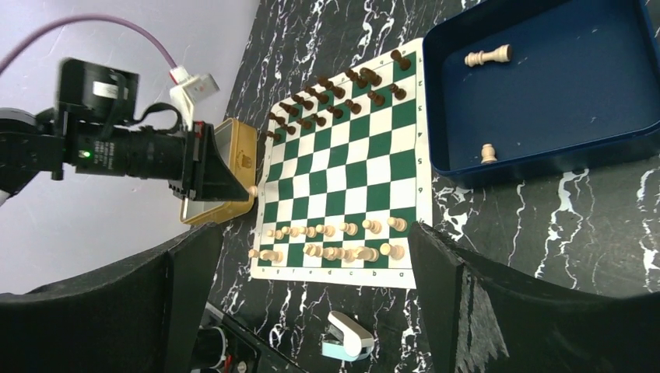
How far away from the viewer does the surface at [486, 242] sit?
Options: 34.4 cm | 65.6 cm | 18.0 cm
34.4 cm
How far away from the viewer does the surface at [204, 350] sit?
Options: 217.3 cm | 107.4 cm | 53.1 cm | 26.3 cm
53.1 cm
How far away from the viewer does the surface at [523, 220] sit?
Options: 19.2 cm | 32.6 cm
32.6 cm
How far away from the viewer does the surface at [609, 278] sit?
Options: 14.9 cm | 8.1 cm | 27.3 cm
27.3 cm
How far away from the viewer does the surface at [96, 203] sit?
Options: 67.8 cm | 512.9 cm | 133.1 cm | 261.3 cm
67.8 cm
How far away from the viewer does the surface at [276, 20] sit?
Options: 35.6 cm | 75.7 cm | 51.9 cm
75.7 cm
